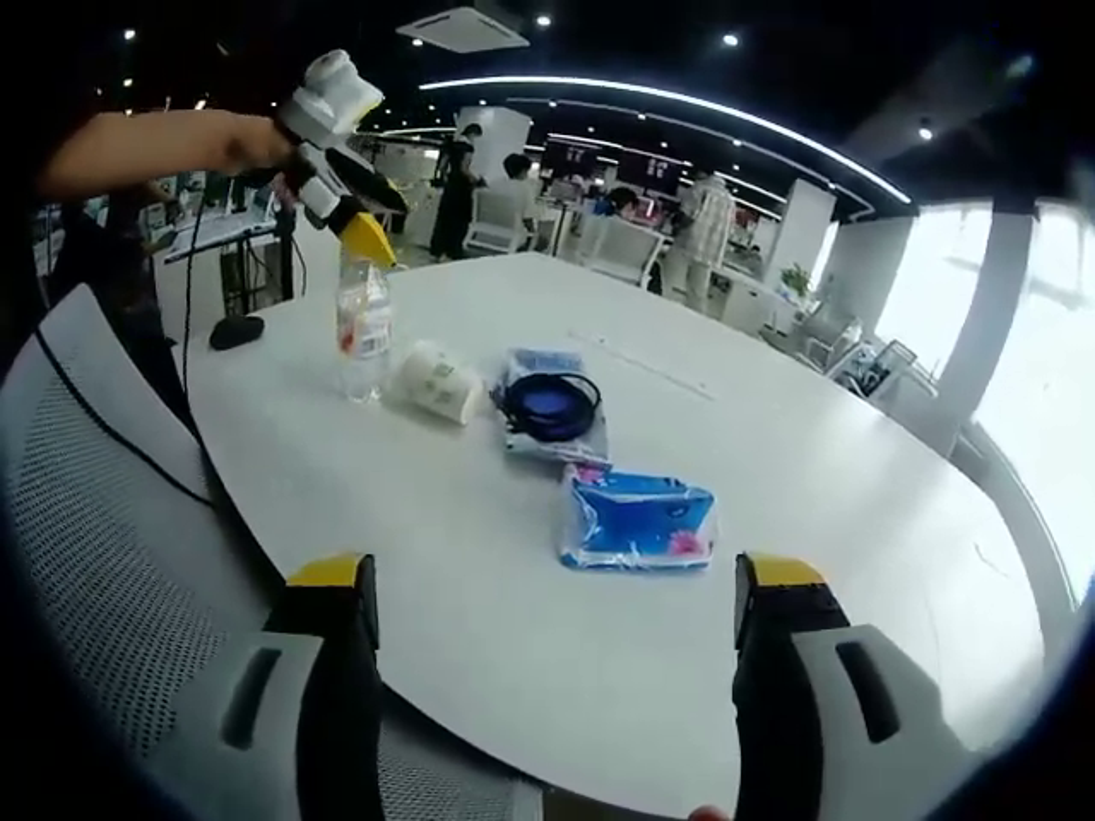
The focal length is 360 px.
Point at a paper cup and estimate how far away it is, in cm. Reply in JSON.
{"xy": [432, 377], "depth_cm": 34.1}
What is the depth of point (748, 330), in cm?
280.8
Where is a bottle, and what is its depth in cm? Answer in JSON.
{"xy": [363, 308], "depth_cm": 30.1}
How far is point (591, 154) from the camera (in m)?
2.973
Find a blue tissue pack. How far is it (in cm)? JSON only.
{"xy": [625, 520], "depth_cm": 27.0}
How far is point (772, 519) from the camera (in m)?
0.340
